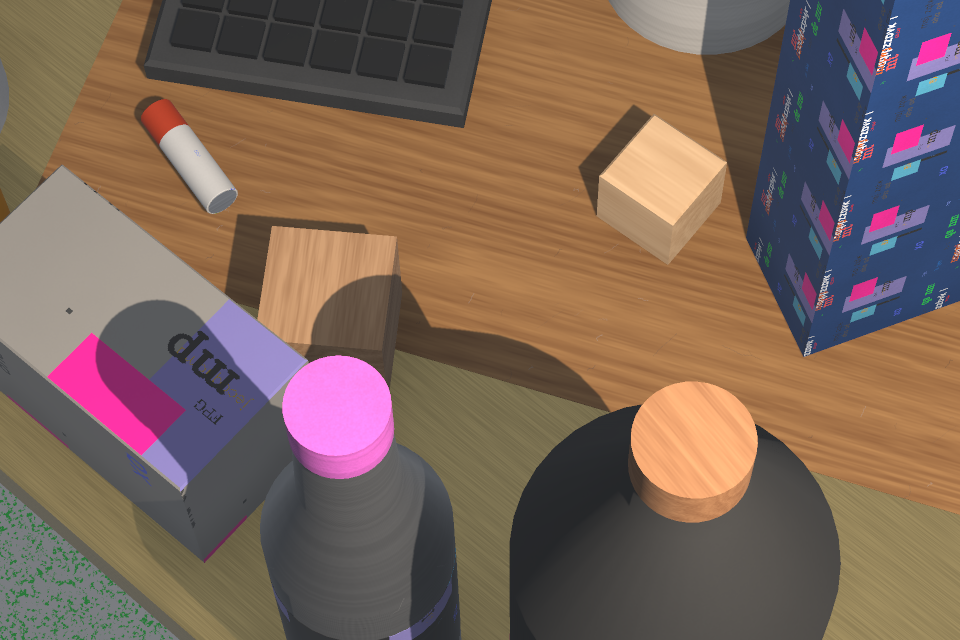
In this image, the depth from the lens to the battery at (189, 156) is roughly 950 mm.
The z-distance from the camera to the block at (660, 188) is 918 mm.
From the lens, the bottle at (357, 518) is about 703 mm away.
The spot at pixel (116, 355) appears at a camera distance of 849 mm.
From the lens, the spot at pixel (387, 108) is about 965 mm away.
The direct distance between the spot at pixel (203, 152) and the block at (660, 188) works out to 180 mm.
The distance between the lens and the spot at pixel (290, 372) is 845 mm.
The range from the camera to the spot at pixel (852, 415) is 915 mm.
